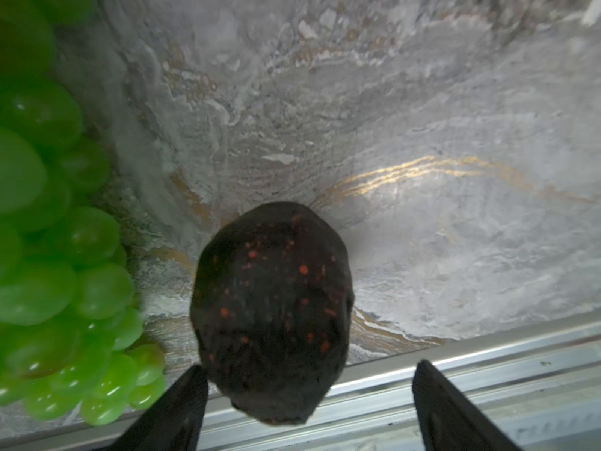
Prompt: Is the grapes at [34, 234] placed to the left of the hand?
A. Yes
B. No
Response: A.

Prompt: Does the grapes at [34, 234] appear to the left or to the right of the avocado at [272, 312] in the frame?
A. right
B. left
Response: B.

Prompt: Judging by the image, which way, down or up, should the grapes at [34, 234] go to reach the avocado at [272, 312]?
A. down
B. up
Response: A.

